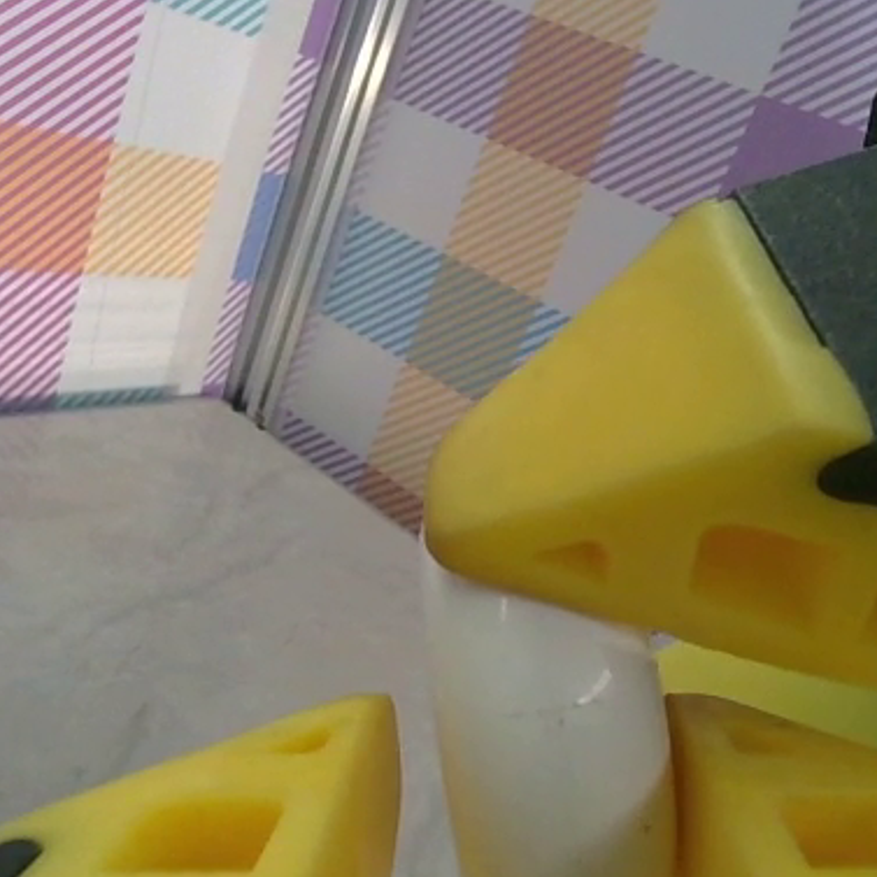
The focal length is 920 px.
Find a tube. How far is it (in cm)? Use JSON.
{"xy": [552, 733], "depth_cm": 7.4}
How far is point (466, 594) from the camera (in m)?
0.078
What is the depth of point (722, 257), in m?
0.077
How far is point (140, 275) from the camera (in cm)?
63.0
